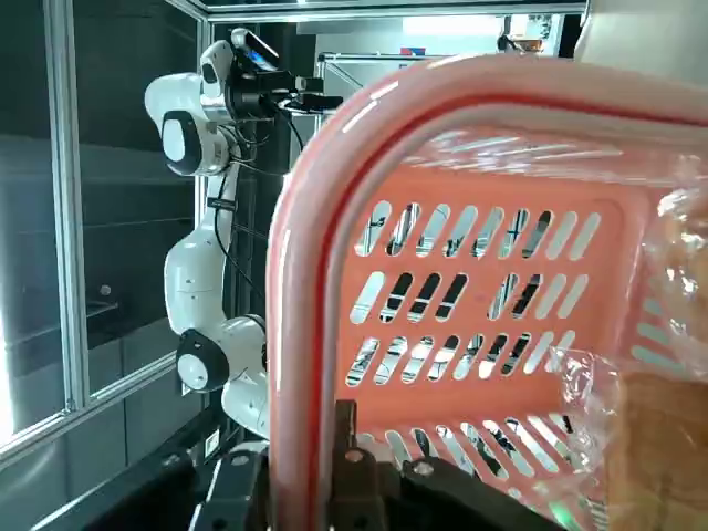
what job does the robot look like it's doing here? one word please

packing

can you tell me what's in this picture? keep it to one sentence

a close-up of a pinkish-orange plastic basket with slotted sides and some brown items in clear plastic wrap, with a white robot arm standing behind it in a metal-framed enclosure.

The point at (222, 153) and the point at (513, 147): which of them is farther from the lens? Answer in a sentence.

The point at (222, 153) is further away.

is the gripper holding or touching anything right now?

it looks like the black gripper is at the rim of the pinkish-orange basket.

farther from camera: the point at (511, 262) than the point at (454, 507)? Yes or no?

Yes

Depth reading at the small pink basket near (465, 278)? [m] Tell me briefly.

Looks like 0.240 m.

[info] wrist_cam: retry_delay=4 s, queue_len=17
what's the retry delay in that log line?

4 s

